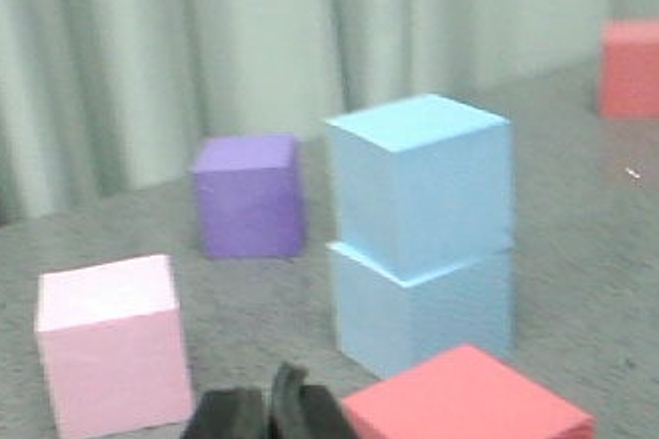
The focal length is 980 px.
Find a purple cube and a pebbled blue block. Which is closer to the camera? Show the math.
Purple cube: pixel (250, 200), depth ≈ 59.0 cm
Pebbled blue block: pixel (424, 164), depth ≈ 41.1 cm
Comparison: 41.1 < 59.0
Answer: pebbled blue block
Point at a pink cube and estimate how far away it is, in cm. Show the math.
Pixel: (108, 320)
Opposite edges: (98, 266), (126, 430)
Span in the image = √((126 - 98)² + (430 - 266)²) = 166 px
Physical span ≈ 7.9 cm
Depth = focal length · physical span / span in the image = 980 · 7.9 / 166 = 46.6 cm
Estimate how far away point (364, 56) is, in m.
0.821
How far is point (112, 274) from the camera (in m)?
0.468
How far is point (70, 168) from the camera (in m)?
0.749
